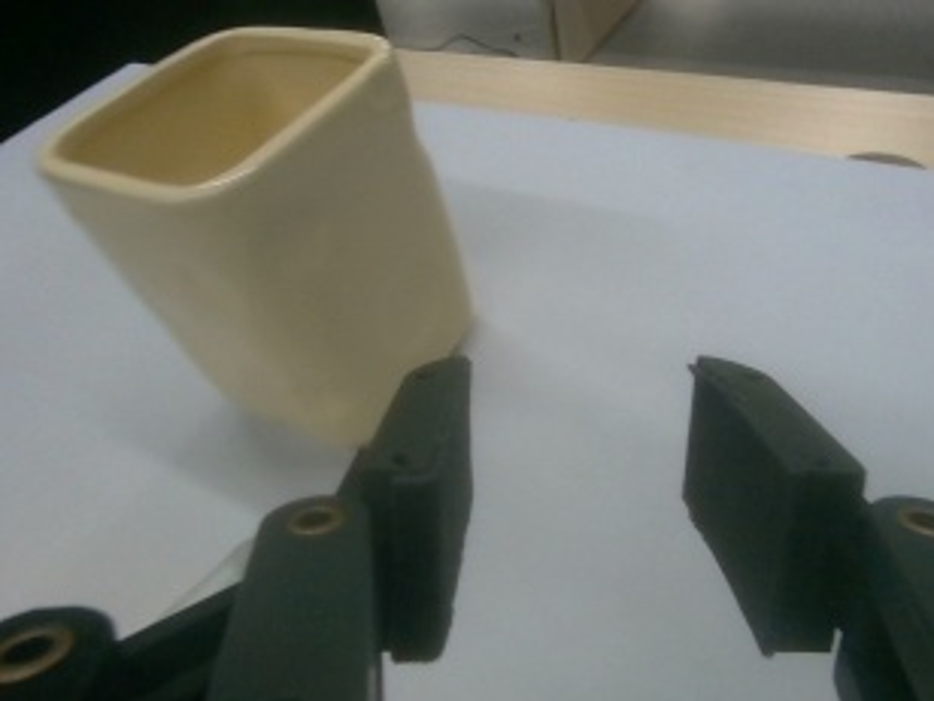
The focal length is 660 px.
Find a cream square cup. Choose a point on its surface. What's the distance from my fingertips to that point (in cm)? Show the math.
Where the fingertips would meet: at (572, 402), depth: about 11.2 cm
Cream square cup: at (241, 177), depth: about 15.1 cm
Ahead = object depth - fingertip depth = 15.1 - 11.2 = 3.9 cm
Right of the fingertips: about -7.3 cm
Down from the fingertips: about -4.9 cm
Straight-line distance = sqrt(ahead^2 + right^2 + down^2) = sqrt(3.9^2 + (-7.3)^2 + (-4.9)^2) = 9.6 cm
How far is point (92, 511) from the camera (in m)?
0.24
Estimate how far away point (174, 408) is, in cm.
26.4
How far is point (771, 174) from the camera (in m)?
0.30
